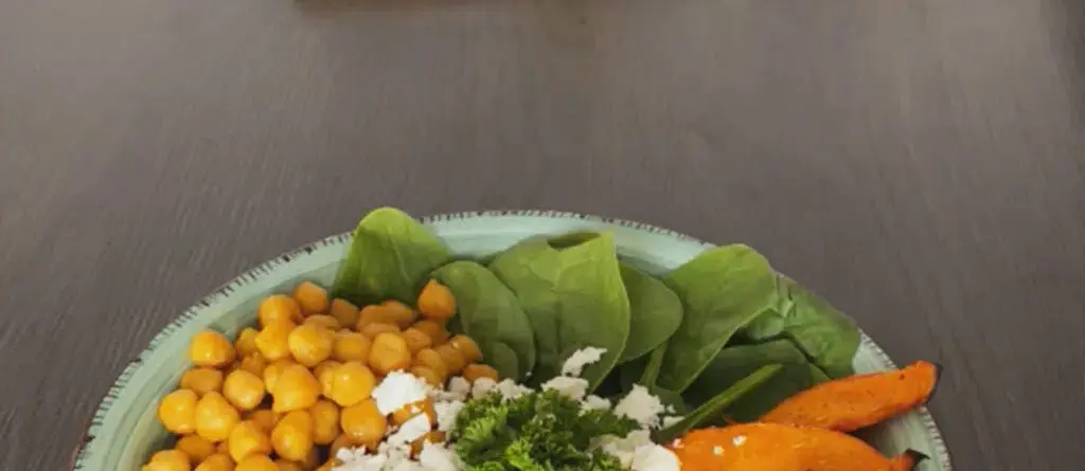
farther one between the roasted sweet potato wedge located at x=857, y=398 and the surface at x=358, y=52 - The surface at x=358, y=52
camera-nearest of the spinach leaf located at x=570, y=301 and the surface at x=627, y=100 - The spinach leaf located at x=570, y=301
distance camera to the surface at x=347, y=100 - 64.7 cm
the roasted sweet potato wedge located at x=857, y=398 to the spinach leaf located at x=570, y=301 dist - 9.2 cm
depth of the surface at x=464, y=305 - 51.7 cm
point-to-point distance the surface at x=347, y=100–the surface at x=627, y=100 - 10.6 cm
